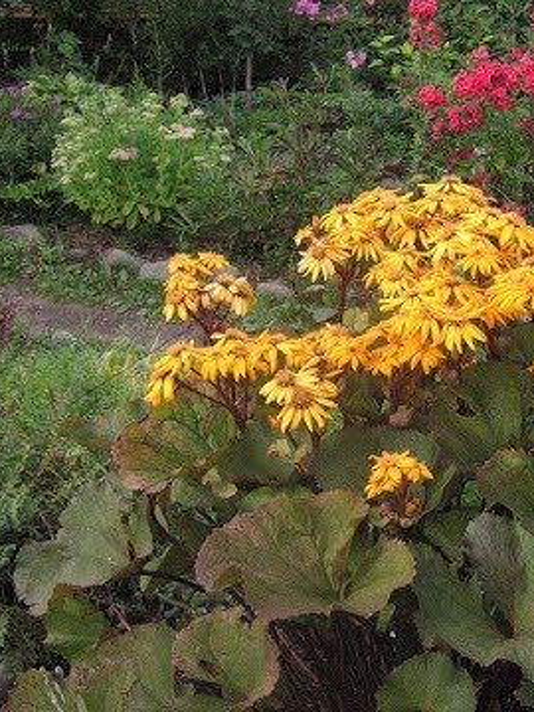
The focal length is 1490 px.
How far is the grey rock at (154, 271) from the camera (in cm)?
694.1
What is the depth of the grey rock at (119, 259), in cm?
703.5
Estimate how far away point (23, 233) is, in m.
7.301
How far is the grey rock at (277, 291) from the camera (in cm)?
654.1
